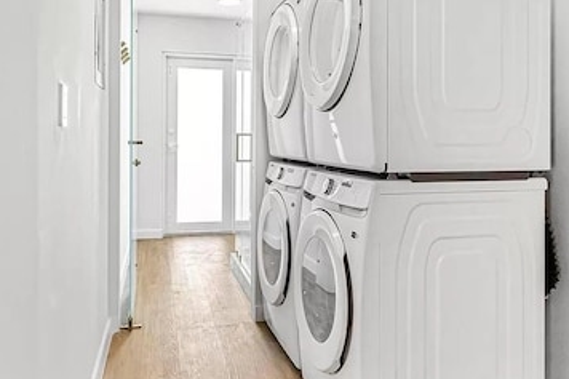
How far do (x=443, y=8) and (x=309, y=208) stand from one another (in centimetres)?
92

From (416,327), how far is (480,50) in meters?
0.94

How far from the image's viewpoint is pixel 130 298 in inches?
118

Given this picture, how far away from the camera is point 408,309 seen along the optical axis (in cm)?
171

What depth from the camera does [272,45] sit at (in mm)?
2723

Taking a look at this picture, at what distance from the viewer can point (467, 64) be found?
5.67ft

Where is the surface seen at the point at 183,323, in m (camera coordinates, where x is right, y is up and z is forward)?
(-0.60, -0.79, 3.09)

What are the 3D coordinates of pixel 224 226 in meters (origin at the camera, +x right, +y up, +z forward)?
(-0.69, -0.41, 5.90)

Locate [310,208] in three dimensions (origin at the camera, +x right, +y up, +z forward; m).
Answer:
(0.11, -0.08, 2.14)

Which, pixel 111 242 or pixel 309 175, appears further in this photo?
pixel 111 242

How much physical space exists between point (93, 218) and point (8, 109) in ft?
4.83

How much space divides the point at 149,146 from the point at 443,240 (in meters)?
4.37

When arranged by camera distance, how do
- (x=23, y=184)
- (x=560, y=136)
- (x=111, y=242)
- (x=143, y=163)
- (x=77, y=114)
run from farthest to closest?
1. (x=143, y=163)
2. (x=111, y=242)
3. (x=560, y=136)
4. (x=77, y=114)
5. (x=23, y=184)

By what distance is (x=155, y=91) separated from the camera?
5518mm

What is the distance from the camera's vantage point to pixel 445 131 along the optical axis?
5.63 feet

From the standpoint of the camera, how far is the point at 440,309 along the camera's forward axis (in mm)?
1743

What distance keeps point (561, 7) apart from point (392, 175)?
40.0 inches

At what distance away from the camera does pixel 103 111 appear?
272 centimetres

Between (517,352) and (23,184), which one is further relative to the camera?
(517,352)

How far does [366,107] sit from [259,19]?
1685 mm

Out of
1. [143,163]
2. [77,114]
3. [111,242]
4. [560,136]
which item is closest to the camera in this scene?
[77,114]

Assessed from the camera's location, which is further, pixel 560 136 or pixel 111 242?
pixel 111 242

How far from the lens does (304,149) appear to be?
7.68 feet
